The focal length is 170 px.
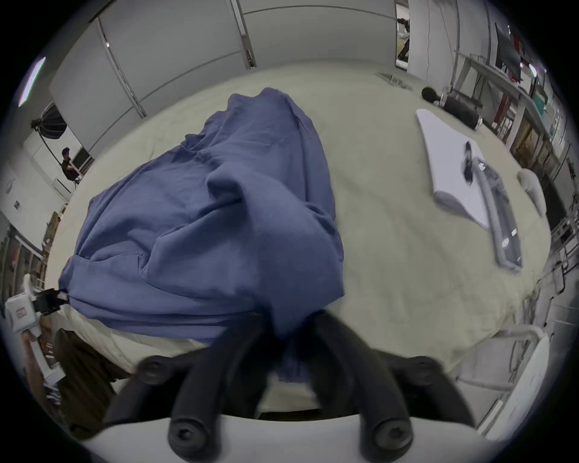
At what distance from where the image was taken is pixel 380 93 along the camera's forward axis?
25.8cm

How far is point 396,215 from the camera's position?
139 millimetres

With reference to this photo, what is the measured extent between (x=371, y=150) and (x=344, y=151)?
0.110 ft

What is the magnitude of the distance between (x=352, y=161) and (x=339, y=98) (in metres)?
0.19

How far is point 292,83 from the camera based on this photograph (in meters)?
0.31

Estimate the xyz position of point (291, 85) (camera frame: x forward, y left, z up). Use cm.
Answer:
(30.8, -0.5, 34.6)

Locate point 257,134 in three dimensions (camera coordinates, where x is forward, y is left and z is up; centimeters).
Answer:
(18.8, 3.9, 12.1)

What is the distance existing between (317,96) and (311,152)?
20.3 centimetres

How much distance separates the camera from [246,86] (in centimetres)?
35.6

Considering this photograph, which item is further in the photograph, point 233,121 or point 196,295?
point 233,121

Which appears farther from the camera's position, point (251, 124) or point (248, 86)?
point (248, 86)

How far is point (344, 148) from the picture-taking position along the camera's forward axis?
181 millimetres

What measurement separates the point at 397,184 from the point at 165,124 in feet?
1.90

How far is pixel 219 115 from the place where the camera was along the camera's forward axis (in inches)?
8.80

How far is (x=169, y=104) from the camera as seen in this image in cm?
52.2

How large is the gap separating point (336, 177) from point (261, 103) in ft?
0.56

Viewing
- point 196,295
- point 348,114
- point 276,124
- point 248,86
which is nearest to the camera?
point 196,295

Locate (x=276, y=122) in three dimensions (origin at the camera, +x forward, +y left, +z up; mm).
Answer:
(195, 18, 142)

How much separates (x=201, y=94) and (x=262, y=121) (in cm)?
50.7

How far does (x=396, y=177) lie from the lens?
0.15 metres

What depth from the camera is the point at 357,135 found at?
0.623 ft

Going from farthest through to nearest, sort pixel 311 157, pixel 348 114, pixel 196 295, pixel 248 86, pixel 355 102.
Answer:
pixel 248 86
pixel 355 102
pixel 348 114
pixel 311 157
pixel 196 295

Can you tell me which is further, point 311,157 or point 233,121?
point 233,121
